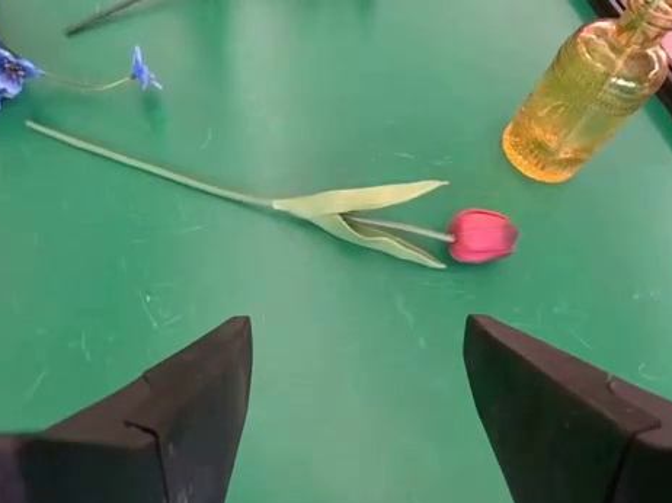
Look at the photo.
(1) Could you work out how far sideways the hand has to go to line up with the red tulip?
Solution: Right 10.0 cm
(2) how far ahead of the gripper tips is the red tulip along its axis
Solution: 18.7 cm
